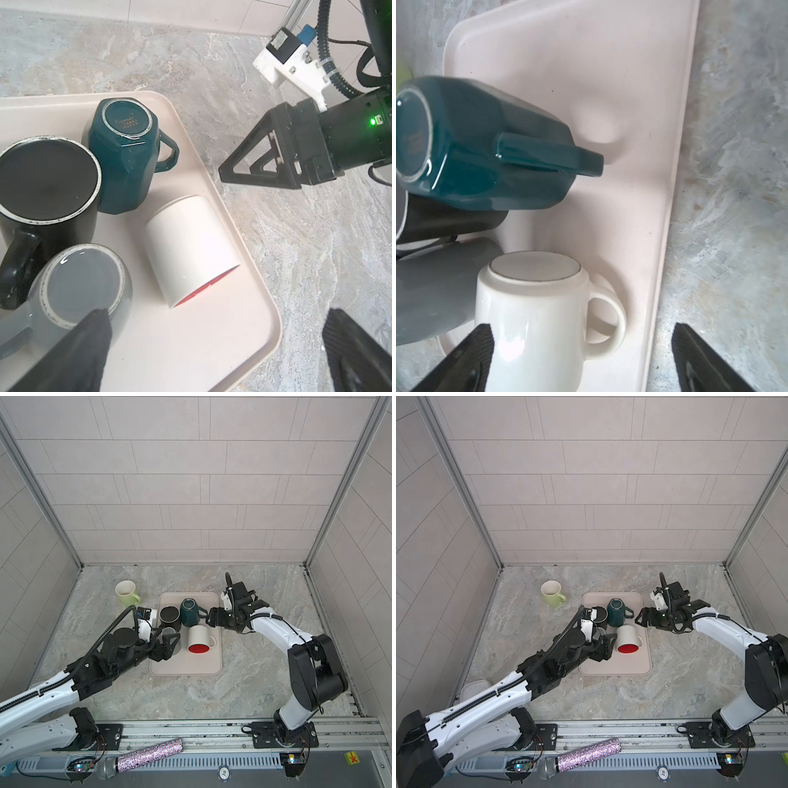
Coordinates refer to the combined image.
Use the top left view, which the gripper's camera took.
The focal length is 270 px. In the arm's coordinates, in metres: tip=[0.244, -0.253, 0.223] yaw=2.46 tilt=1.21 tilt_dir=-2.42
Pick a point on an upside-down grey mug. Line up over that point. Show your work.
Upside-down grey mug: at (80, 285)
Spot straight below the gripper: (127, 373)
Offset right in the image ≈ -0.053 m
Offset up in the image ≈ 0.035 m
Image right, in the arm's axes = (cos(yaw), sin(yaw)) = (cos(2.46), sin(2.46)) = (-0.777, 0.630)
Image up, in the arm's axes = (-sin(yaw), cos(yaw)) = (-0.630, -0.777)
Move = offset right * image right + offset up * image up = -0.053 * (-0.777, 0.630) + 0.035 * (-0.630, -0.777) = (0.019, -0.061) m
Target = tip + move = (0.244, -0.253) + (0.019, -0.061) = (0.263, -0.314) m
Length of the move = sqrt(0.019^2 + (-0.061)^2) = 0.064 m
Lined up before moving (within 0.02 m)? 0.064 >= 0.02, so no
